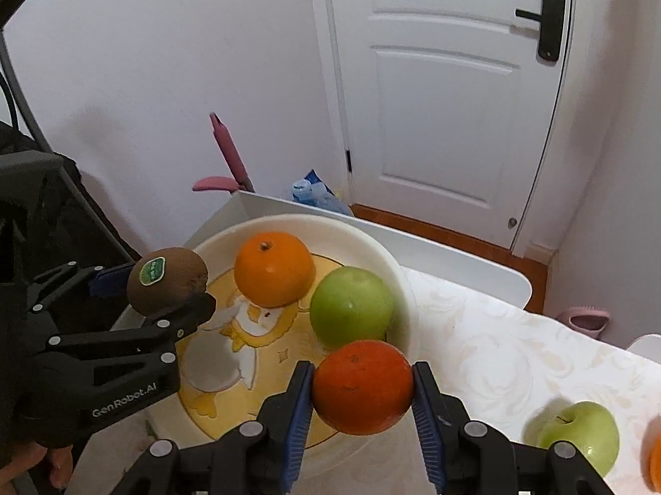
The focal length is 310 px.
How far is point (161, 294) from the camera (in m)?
0.156
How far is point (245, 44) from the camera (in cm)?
58.0
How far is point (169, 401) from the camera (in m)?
0.171
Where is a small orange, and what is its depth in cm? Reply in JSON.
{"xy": [274, 267], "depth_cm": 19.6}
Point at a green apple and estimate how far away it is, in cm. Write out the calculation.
Location: (352, 305)
Opposite edges: (309, 314), (392, 297)
Size in pixels = √((392 − 309)² + (314 − 297)²) = 85 px
Physical size ≈ 5.0 cm
Depth = focal length × physical size ÷ size in pixels = 310 × 5.0 ÷ 85 = 18.2 cm
